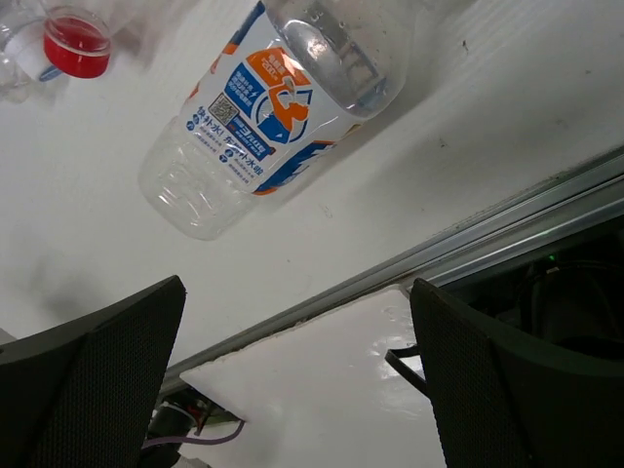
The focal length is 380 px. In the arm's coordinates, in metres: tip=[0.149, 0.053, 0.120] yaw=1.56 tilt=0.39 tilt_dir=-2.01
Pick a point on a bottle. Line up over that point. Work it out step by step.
Bottle: at (308, 68)
Where the gripper would land: (369, 148)
Offset right in the picture ≈ -0.016 m
Offset up in the picture ≈ 0.063 m
Picture right, in the arm's axes = (cos(yaw), sin(yaw)) = (cos(1.56), sin(1.56)) = (0.011, 1.000)
Picture up, in the arm's axes = (-sin(yaw), cos(yaw)) = (-1.000, 0.011)
Move = offset right × picture right + offset up × picture up = -0.016 × (0.011, 1.000) + 0.063 × (-1.000, 0.011) = (-0.063, -0.015) m
New position = tip + move = (0.149, 0.053) + (-0.063, -0.015) = (0.086, 0.038) m
Distance to move = √((-0.063)² + (-0.015)²) = 0.065 m
Lined up already (within 0.02 m)? 0.065 ≥ 0.02, so no
